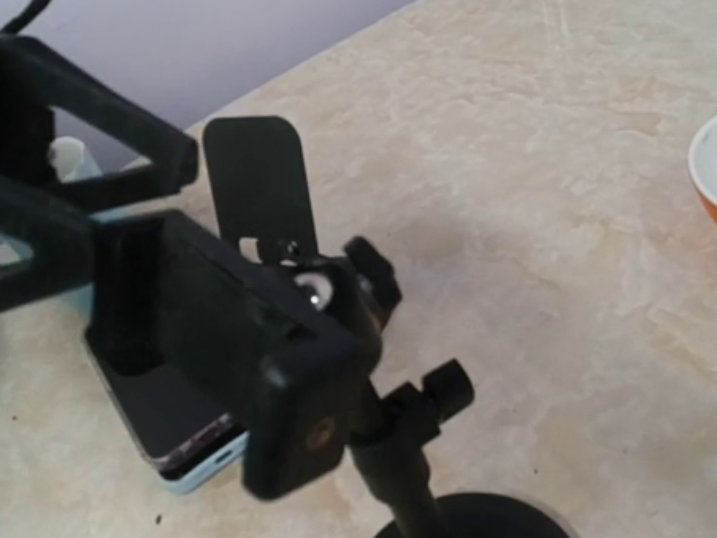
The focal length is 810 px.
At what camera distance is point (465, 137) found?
60.4 cm

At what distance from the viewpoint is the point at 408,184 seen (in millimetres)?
581

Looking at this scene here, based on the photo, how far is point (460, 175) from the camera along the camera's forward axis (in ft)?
1.87

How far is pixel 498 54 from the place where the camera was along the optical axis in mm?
679

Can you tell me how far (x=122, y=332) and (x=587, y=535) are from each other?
248 millimetres

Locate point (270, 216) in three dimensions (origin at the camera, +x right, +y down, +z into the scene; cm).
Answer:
(-4.9, -2.9, 44.8)

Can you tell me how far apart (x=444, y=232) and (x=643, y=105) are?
0.18 m

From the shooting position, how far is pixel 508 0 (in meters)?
0.75

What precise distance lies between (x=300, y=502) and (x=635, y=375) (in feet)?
0.61

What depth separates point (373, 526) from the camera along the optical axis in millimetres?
389

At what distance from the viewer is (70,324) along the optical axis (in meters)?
0.59

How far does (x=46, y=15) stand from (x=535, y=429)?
55.4 cm

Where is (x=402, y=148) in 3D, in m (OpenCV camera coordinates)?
(0.033, -0.092, 0.617)

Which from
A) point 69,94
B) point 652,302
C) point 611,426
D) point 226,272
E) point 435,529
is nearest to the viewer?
point 226,272

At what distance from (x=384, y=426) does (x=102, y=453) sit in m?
0.30

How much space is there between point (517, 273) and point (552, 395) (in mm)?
96

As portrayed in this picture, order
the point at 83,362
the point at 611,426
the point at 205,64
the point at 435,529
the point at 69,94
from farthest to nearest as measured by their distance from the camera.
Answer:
the point at 205,64 > the point at 83,362 > the point at 611,426 > the point at 435,529 > the point at 69,94

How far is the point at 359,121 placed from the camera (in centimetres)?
66.5

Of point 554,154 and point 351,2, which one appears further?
point 351,2

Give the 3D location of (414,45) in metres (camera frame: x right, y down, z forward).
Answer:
(0.051, -0.206, 0.735)

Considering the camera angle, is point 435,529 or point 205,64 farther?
point 205,64

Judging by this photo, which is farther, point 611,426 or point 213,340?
point 611,426

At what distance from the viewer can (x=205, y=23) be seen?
75.8 cm
